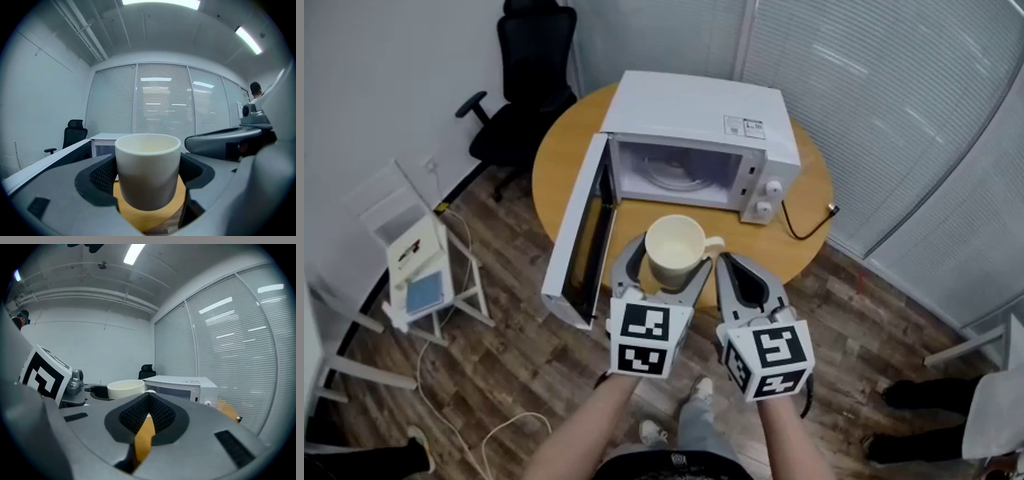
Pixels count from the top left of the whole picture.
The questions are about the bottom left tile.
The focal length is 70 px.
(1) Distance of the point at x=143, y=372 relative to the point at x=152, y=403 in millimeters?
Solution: about 1748mm
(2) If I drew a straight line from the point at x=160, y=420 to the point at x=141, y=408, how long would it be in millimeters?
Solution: about 30mm
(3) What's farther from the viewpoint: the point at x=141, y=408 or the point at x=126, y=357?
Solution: the point at x=126, y=357
